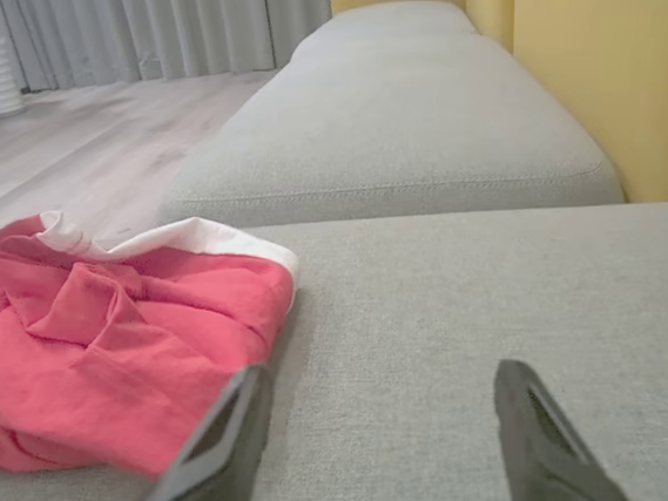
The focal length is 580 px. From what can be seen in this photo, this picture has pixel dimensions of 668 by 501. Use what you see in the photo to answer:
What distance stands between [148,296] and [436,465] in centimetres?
15.9

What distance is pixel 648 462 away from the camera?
0.204 meters

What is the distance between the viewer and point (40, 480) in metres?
0.235

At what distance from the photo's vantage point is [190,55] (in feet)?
12.861

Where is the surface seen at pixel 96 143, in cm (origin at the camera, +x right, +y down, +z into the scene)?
(-97.2, -42.9, 254.0)

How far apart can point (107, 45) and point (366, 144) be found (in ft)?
12.177

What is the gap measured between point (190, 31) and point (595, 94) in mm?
3459

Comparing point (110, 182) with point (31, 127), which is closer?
point (110, 182)

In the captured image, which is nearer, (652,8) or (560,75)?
(652,8)

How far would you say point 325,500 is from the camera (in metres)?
0.208

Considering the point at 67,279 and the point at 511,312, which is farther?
the point at 511,312

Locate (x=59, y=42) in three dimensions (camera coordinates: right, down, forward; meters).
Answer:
(-1.716, -1.286, 3.950)

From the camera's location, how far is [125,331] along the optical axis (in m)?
0.237

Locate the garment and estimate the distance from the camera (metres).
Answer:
(93,347), 0.222 metres

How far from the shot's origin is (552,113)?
2.633 feet

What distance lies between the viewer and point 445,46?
137.0cm

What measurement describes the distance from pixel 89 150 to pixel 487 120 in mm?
2043

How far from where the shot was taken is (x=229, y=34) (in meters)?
3.851
